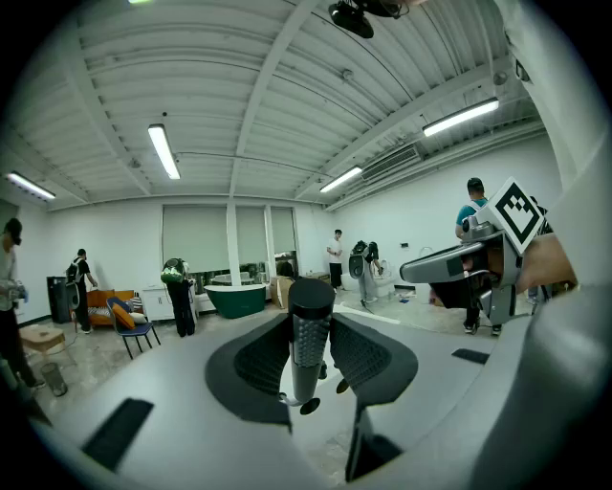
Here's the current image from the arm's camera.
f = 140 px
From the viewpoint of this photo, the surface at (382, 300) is 2529 millimetres away.
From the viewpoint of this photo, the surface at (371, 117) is 1464 millimetres away.
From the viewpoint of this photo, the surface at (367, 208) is 3622 millimetres away.
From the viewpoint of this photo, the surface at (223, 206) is 3120 millimetres away.
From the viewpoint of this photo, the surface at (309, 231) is 4162 millimetres away.
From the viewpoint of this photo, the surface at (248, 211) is 3465 millimetres away.
